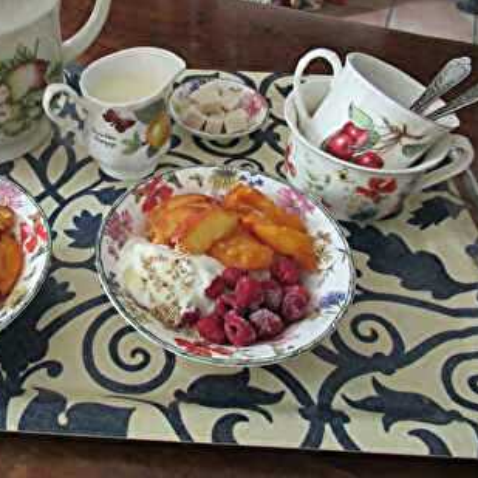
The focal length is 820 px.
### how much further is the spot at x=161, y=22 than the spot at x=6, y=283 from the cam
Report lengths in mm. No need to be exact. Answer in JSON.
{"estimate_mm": 279}

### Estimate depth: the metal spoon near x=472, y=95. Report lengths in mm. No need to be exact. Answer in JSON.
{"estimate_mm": 555}

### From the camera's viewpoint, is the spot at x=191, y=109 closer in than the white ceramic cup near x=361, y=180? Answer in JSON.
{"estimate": false}

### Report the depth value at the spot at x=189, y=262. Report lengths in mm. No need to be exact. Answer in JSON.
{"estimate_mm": 540}

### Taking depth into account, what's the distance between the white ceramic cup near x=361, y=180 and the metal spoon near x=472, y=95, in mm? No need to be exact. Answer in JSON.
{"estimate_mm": 93}

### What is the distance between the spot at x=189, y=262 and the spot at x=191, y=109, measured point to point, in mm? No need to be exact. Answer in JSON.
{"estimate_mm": 197}

